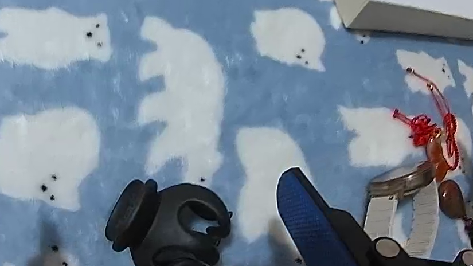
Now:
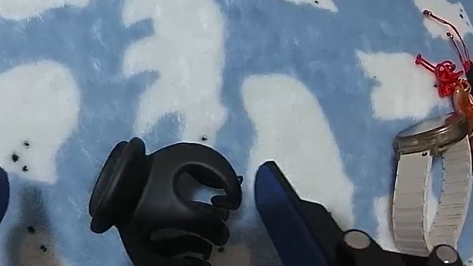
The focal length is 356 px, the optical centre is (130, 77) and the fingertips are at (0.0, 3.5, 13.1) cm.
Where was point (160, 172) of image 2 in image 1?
[167, 205]
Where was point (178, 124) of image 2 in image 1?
[181, 167]
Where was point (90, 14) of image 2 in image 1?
[110, 68]
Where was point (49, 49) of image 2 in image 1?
[74, 96]
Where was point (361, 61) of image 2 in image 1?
[342, 114]
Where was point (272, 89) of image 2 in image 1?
[261, 138]
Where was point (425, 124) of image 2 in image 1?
[398, 171]
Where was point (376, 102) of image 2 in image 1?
[353, 151]
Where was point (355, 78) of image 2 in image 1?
[335, 129]
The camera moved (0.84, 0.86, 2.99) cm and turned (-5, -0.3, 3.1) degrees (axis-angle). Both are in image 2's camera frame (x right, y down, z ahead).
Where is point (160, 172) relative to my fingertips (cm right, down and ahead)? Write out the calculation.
Same point in image 1: (167, 205)
Lens distortion: too large to triangulate
Depth: about 11.0 cm
Right of the camera = (x - centre x) * depth / focal length = (160 - 130) * 11.0 / 356 = 0.9 cm
Down from the camera = (y - centre y) * depth / focal length = (172 - 77) * 11.0 / 356 = 2.9 cm
From the fingertips = (right, down, depth) - fingertips = (0.9, 2.9, 11.0) - (0.0, 3.5, 13.1) = (0.9, -0.6, -2.1) cm
Between the fingers? yes
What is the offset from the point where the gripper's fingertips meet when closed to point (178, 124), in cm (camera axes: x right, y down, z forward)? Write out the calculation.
Same point in image 1: (181, 167)
Lens distortion: small
Corrected for the turn = (181, 167) rotated by (5, 0.3, -3.1) degrees = (186, 132)
Parallax in x = 186 - 178 = 8 px, too small to triangulate
Depth: about 14.6 cm
Right of the camera = (x - centre x) * depth / focal length = (178 - 130) * 14.6 / 356 = 2.0 cm
Down from the camera = (y - centre y) * depth / focal length = (124 - 77) * 14.6 / 356 = 1.9 cm
From the fingertips = (right, down, depth) - fingertips = (2.0, 1.9, 14.6) - (0.0, 3.5, 13.1) = (2.0, -1.6, 1.5) cm
Between the fingers? no
